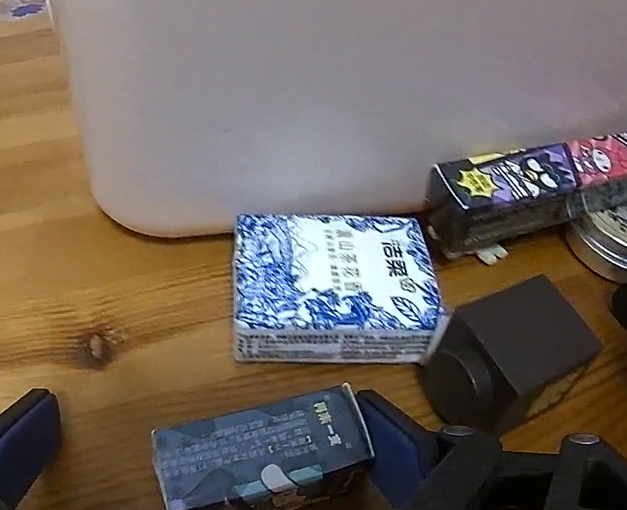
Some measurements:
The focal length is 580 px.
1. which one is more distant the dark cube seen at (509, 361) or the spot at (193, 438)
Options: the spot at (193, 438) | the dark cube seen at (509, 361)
the dark cube seen at (509, 361)
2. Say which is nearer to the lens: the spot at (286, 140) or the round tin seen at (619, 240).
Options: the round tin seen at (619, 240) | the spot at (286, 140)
the spot at (286, 140)
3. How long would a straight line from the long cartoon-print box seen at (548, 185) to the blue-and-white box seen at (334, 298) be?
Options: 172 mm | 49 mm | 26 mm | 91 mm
91 mm
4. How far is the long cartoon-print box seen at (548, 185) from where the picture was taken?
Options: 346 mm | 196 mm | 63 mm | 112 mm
196 mm
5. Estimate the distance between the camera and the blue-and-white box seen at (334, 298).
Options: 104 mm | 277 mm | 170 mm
170 mm
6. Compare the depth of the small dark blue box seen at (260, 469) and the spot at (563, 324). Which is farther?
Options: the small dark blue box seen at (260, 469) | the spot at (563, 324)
the spot at (563, 324)
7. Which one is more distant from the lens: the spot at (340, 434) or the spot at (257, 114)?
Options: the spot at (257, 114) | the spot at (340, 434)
the spot at (257, 114)
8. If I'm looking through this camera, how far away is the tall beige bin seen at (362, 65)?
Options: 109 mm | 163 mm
163 mm
